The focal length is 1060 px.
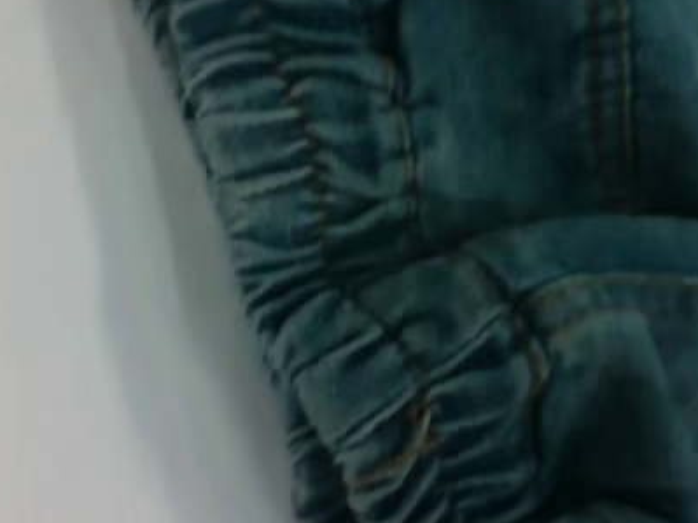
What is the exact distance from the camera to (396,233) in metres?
0.219

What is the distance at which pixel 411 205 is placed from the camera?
0.221 metres

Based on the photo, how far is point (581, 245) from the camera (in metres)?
0.232

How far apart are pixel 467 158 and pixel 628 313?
48mm

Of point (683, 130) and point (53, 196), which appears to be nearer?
point (53, 196)

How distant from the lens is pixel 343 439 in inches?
7.86

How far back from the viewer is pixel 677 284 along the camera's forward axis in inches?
9.27

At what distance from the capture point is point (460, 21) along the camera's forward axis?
0.226 metres

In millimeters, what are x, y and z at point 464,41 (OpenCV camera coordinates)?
(25, -47, 227)

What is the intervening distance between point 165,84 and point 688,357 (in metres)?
0.126

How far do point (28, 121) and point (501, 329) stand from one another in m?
0.099

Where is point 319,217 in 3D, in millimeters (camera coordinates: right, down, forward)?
(-6, -9, 210)

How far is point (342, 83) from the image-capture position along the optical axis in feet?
0.706

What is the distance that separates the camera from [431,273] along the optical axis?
21.9 centimetres

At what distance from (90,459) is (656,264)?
5.01 inches

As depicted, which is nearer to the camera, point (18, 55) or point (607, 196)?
point (18, 55)

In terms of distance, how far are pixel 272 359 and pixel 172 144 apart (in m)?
0.046

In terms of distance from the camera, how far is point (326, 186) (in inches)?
8.31

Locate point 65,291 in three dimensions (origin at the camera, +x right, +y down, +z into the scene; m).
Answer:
(-0.050, 0.005, 0.190)

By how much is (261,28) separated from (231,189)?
0.107 ft
